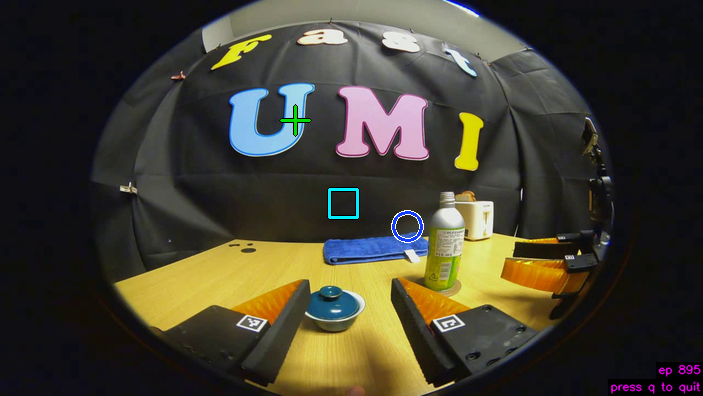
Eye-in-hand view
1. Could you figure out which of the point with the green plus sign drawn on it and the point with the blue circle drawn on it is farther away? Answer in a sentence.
The point with the blue circle drawn on it is the farther one.
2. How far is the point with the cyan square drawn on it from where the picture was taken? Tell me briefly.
Roughly 22.8 inches from the viewpoint.
